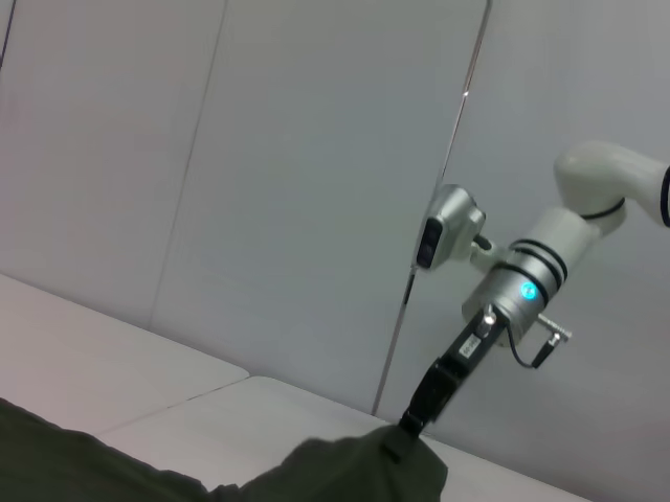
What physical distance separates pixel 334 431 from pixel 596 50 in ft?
1.79

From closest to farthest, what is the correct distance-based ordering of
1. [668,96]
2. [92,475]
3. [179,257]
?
[92,475]
[668,96]
[179,257]

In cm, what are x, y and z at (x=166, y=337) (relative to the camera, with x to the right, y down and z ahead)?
(-23.7, 12.3, 94.2)

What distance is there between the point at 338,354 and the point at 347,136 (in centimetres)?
29.5

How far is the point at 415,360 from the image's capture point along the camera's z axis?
2.725 ft

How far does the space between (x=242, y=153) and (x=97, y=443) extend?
0.48m

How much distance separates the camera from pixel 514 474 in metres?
0.76

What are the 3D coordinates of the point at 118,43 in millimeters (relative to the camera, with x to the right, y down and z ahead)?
(-313, -317, 964)

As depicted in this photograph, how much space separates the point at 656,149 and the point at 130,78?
28.42 inches

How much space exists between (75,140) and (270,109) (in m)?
0.32

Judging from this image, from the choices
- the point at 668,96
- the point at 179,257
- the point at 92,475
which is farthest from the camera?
the point at 179,257

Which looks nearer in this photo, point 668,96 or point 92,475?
point 92,475

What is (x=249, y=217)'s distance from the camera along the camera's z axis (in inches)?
35.53

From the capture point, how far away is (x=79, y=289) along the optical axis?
990 millimetres

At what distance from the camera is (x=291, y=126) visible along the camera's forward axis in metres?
0.88

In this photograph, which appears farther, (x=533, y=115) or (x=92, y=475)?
(x=533, y=115)

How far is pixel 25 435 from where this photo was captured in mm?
539

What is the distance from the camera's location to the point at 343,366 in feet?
2.82

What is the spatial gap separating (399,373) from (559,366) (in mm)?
197

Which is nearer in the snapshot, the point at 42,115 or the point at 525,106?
the point at 525,106

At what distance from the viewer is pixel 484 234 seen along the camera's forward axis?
80.4cm

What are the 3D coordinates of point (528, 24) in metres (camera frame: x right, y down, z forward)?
(0.245, -0.282, 0.789)

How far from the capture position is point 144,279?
37.59 inches
